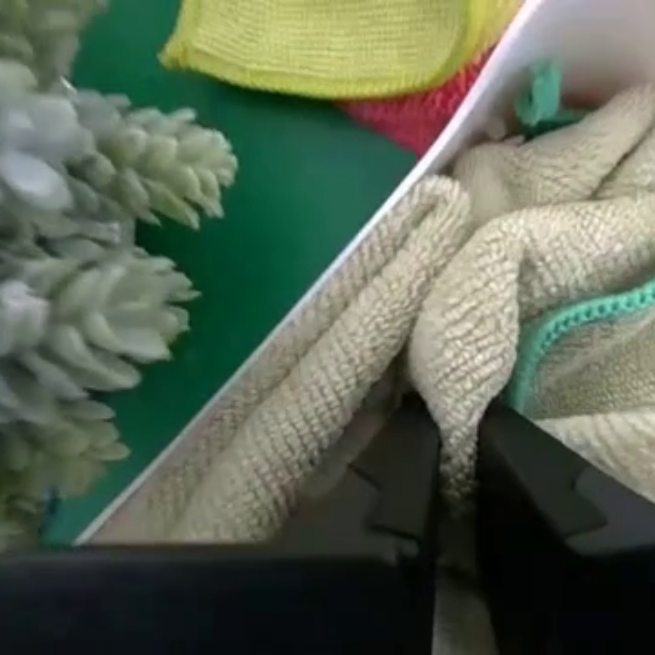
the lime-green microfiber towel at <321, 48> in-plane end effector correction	left by 2.7 cm, then up by 7.0 cm
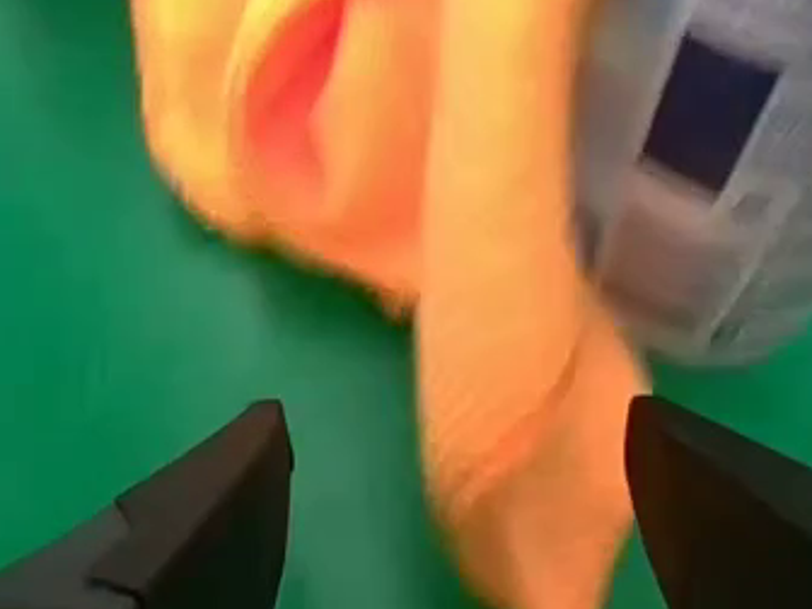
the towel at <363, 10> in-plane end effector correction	left by 1.4 cm, then up by 5.8 cm
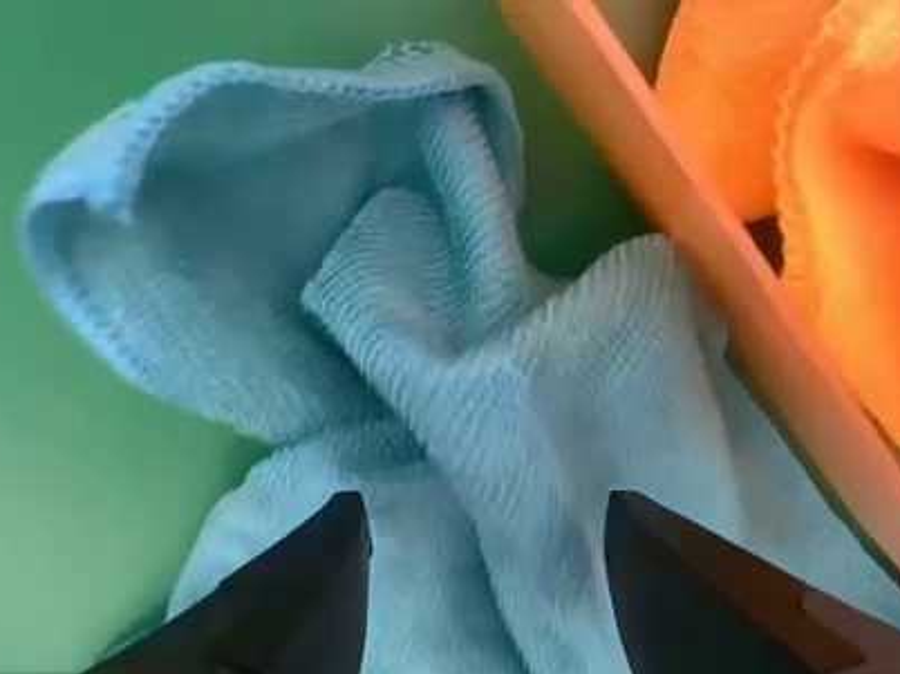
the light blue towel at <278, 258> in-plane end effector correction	left by 3.7 cm, then up by 3.4 cm
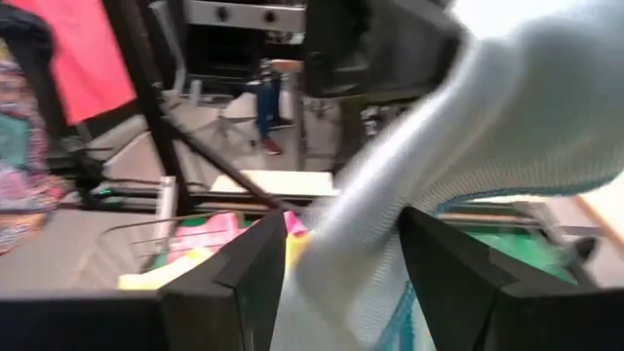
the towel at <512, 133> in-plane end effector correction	right by 5.5 cm, then up by 3.3 cm
